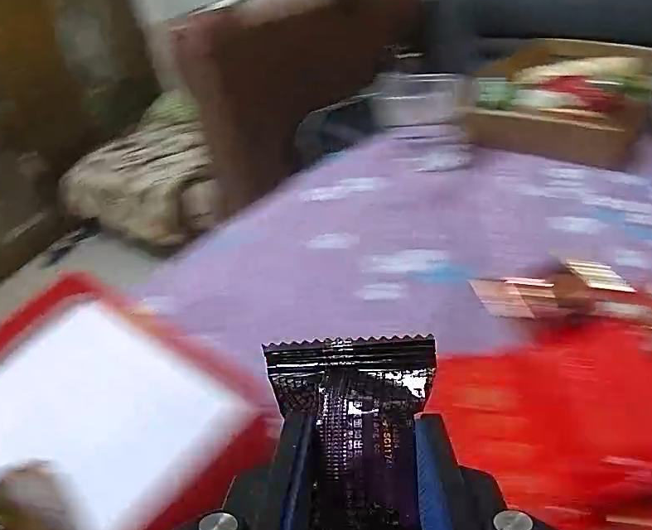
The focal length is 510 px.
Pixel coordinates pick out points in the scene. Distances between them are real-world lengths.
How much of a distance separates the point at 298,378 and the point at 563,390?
0.127m

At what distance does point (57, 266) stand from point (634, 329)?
2781 millimetres

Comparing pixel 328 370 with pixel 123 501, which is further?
pixel 123 501

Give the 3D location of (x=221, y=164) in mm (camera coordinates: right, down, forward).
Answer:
(-301, -290, 1431)

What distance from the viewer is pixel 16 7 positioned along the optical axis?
2.320 m

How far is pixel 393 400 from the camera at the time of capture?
0.114m

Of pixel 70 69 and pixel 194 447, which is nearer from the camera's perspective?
pixel 194 447

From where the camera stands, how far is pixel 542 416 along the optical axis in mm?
192

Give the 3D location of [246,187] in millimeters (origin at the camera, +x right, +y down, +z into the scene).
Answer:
(-227, -221, 1431)

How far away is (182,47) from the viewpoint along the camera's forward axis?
1.245 metres

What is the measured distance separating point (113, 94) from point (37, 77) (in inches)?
21.21

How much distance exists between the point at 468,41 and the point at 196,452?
1.537 metres

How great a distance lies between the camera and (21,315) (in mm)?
359

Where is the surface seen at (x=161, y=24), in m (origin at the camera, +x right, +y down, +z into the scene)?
(-1.092, -1.580, 2.960)

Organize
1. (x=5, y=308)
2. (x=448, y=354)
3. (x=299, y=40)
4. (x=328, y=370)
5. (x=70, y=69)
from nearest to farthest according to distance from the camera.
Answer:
(x=328, y=370) < (x=448, y=354) < (x=299, y=40) < (x=5, y=308) < (x=70, y=69)

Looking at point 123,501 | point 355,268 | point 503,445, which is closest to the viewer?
point 503,445

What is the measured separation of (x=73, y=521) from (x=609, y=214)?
380mm

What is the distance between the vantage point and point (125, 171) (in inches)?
81.45

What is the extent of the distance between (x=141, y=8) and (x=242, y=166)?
7.557ft

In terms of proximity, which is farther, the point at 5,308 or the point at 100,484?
the point at 5,308

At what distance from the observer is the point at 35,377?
12.54 inches

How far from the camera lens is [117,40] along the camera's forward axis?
286.3 cm

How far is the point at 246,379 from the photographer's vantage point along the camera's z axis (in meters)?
0.231
